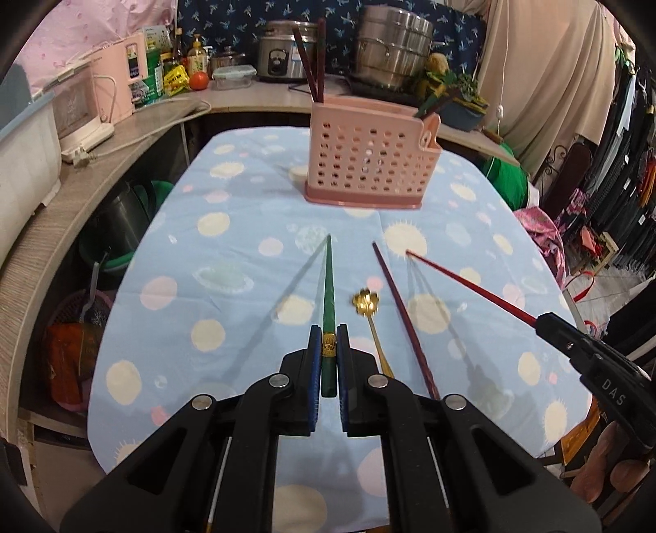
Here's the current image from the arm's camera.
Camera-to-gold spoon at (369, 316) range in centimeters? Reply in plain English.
The gold spoon at (369, 316) has a depth from the camera of 25.3 centimeters.
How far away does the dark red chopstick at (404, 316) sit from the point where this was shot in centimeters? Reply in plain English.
Along the camera's viewing axis, the dark red chopstick at (404, 316) is 25.3 centimeters out.
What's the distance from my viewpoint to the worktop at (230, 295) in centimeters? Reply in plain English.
The worktop at (230, 295) appears at a camera distance of 24.6 centimeters.
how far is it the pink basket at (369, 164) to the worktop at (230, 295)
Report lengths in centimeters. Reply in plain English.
distance from the pink basket at (369, 164) to the worktop at (230, 295) is roughly 23.5 centimeters
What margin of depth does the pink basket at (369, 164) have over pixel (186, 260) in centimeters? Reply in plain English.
The difference in camera distance, the pink basket at (369, 164) minus pixel (186, 260), is 4.5 centimeters.
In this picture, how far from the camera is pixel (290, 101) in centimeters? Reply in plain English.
The z-distance from the camera to pixel (290, 101) is 58.2 centimeters.
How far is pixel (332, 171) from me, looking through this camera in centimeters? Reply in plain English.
From the lens, pixel (332, 171) is about 32.0 centimeters away.
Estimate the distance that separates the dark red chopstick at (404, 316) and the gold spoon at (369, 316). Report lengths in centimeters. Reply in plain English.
The dark red chopstick at (404, 316) and the gold spoon at (369, 316) sit about 3.8 centimeters from each other.
